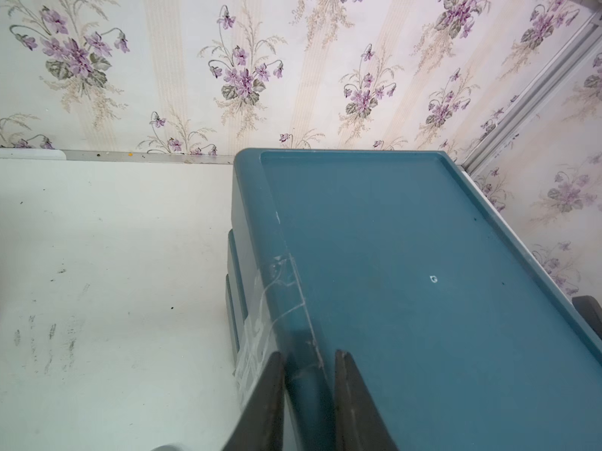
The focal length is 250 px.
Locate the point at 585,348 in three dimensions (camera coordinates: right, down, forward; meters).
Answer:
(0.176, 0.071, 0.147)

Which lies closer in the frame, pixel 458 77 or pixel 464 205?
pixel 464 205

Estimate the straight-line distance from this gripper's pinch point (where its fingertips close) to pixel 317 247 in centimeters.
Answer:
6.0

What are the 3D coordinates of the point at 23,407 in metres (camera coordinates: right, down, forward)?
(-0.242, 0.150, 0.238)

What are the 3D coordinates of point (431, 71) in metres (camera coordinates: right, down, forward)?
(0.262, -0.290, 0.489)

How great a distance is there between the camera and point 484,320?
5.66 inches

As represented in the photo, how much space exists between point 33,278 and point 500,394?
1.409 ft

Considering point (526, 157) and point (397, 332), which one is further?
point (526, 157)

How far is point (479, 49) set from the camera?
476mm

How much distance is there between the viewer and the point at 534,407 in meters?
0.12

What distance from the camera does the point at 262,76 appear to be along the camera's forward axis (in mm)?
415

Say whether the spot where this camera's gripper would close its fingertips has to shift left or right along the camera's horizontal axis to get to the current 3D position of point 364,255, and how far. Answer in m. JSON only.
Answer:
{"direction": "right", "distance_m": 0.032}

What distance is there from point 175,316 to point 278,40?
386 mm

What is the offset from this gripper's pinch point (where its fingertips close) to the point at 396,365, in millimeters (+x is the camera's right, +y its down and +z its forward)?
(39, 12, 21)

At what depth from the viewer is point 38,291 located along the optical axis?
29.0cm

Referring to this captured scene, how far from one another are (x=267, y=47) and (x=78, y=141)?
12.82 inches

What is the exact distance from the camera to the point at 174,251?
35.1cm

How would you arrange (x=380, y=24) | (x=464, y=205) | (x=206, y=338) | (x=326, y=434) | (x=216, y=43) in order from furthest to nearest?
(x=380, y=24)
(x=216, y=43)
(x=206, y=338)
(x=464, y=205)
(x=326, y=434)

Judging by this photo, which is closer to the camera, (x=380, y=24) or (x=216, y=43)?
(x=216, y=43)

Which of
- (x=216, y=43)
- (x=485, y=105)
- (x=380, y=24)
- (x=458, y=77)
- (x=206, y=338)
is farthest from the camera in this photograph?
(x=485, y=105)

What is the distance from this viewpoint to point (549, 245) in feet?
1.93

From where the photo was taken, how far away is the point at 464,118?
607 mm

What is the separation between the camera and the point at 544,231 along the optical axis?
59.5 centimetres

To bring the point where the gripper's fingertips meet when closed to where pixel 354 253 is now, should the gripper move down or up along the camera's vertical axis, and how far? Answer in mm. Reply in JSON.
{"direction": "up", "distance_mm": 34}

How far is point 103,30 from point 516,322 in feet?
1.66

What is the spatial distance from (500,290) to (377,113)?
0.46 metres

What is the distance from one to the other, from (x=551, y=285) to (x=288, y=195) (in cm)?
19.2
